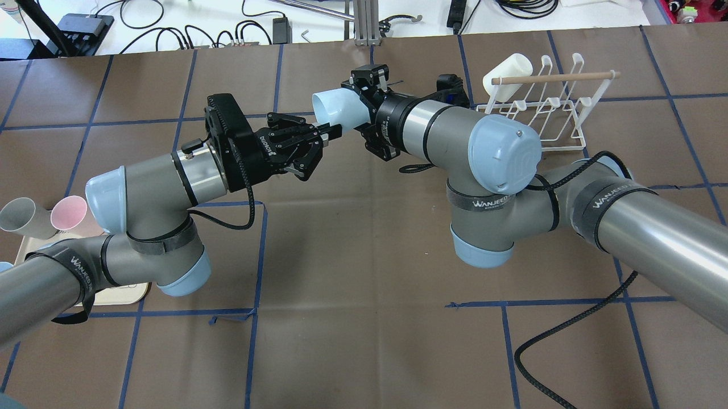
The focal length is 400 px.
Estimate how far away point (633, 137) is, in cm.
91.0
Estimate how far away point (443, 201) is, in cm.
87.2
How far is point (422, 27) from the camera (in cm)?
120.0
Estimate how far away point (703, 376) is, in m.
0.71
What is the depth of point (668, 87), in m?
0.97
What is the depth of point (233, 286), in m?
0.82
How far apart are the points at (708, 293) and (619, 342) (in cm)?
51.2
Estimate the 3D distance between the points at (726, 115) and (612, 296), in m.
0.56
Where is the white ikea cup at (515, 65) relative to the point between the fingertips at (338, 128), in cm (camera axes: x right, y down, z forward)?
34.9, -17.2, 21.3
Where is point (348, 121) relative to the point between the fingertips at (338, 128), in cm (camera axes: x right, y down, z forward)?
1.6, -1.1, 0.5
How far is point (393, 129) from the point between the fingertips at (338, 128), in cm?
12.5
